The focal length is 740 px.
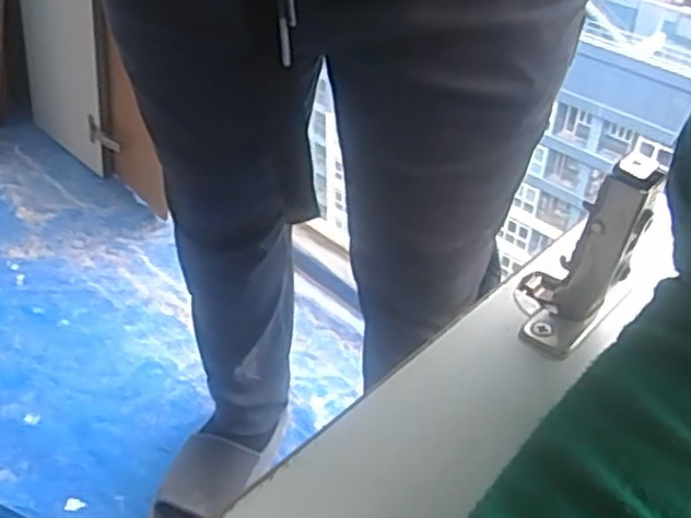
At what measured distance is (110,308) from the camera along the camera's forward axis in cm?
122.5

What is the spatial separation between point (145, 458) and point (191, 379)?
136mm

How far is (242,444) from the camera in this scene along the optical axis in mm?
943

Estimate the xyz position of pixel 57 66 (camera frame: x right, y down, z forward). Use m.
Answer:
(-0.592, -0.397, 1.521)

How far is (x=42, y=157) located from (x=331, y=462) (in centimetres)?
148.3

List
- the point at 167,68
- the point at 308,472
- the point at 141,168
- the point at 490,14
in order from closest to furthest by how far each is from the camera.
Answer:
the point at 308,472 → the point at 490,14 → the point at 167,68 → the point at 141,168

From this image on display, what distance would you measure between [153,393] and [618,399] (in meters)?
0.98

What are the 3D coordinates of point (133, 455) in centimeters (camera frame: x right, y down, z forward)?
(-29.3, 27.2, 101.8)

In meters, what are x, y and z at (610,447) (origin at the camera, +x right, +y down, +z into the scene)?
(0.062, 0.044, 0.172)

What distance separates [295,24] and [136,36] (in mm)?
123

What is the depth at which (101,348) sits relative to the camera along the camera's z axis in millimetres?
1175

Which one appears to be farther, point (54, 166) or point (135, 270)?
point (54, 166)

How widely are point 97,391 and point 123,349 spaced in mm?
81

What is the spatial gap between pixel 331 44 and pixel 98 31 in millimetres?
951

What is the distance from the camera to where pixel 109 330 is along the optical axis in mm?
1194

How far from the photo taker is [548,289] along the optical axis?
1.006ft

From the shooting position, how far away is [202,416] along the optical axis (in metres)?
1.05

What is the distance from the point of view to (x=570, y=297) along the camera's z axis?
28.8cm

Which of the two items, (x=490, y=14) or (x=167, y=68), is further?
(x=167, y=68)

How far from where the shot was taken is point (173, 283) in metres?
1.26

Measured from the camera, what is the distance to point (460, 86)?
1.707 feet

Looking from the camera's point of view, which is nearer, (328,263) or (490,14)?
(490,14)

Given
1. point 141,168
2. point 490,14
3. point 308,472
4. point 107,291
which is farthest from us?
point 141,168
